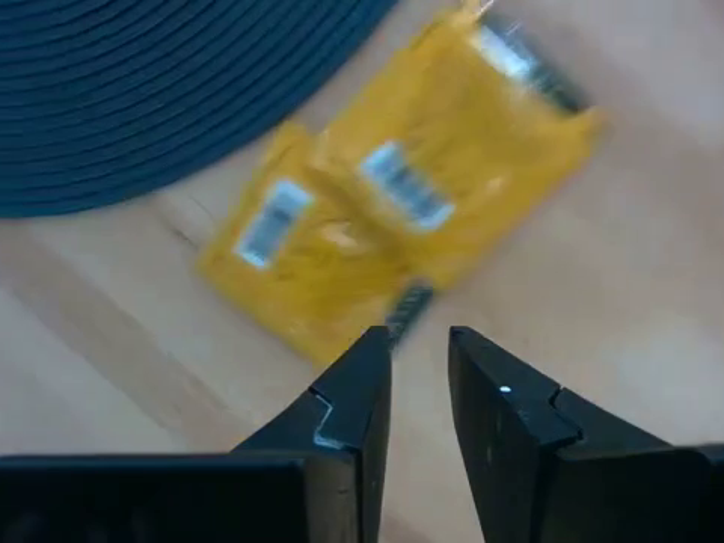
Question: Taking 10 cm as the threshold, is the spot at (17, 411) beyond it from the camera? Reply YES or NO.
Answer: YES

